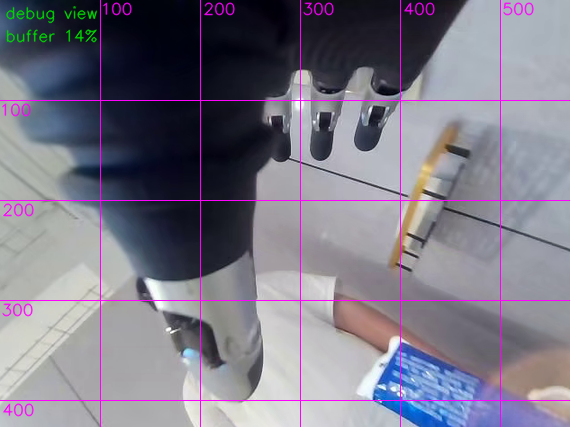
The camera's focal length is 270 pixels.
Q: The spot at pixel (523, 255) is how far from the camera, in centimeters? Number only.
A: 43.7
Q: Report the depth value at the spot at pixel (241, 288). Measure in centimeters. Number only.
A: 7.2
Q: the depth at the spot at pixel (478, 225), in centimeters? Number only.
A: 45.5
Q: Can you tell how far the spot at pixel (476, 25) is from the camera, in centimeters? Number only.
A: 30.6
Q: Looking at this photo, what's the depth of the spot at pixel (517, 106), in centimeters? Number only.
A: 32.7
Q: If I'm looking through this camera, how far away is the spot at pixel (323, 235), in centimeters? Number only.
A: 78.1
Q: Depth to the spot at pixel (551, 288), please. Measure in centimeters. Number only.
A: 44.0
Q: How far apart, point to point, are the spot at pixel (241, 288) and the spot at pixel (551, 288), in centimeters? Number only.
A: 58.7
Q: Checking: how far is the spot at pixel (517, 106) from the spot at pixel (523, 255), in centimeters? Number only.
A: 24.7
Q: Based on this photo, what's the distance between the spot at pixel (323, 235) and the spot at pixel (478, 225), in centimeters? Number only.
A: 39.1
